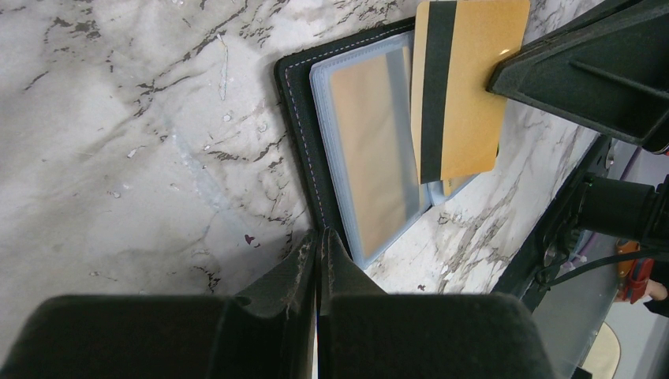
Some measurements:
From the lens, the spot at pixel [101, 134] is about 9.4 centimeters away.
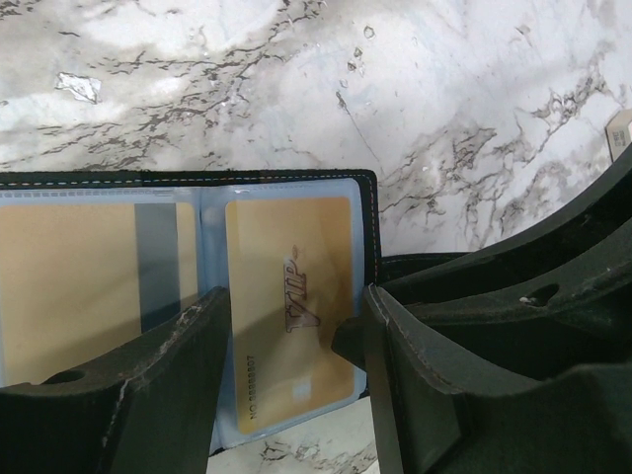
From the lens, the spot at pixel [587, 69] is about 29.9 centimeters away.
